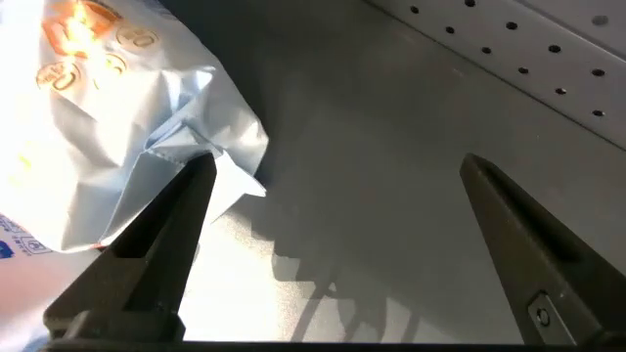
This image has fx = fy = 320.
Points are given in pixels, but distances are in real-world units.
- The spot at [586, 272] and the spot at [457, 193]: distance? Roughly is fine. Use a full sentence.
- The distance of the spot at [586, 272] from the spot at [457, 193] is about 0.11 m.
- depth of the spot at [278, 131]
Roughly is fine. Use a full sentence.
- Seen from the camera, the spot at [278, 131] lies at a depth of 0.19 m.
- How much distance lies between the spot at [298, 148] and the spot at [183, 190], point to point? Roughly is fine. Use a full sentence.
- The distance separating the spot at [298, 148] and the spot at [183, 190] is roughly 0.10 m.
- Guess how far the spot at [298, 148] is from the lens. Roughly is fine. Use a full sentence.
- Seen from the camera, the spot at [298, 148] lies at a depth of 0.18 m.
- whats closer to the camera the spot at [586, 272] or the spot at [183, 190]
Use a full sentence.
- For the spot at [586, 272] versus the spot at [183, 190], closer to the camera is the spot at [586, 272].
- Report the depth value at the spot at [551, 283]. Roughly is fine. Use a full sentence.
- The z-distance from the camera to the spot at [551, 283] is 0.07 m.
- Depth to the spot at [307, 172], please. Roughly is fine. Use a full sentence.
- The spot at [307, 172] sits 0.18 m from the camera.
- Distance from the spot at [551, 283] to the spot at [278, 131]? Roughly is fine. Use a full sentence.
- The spot at [551, 283] lies at a distance from the spot at [278, 131] of about 0.14 m.
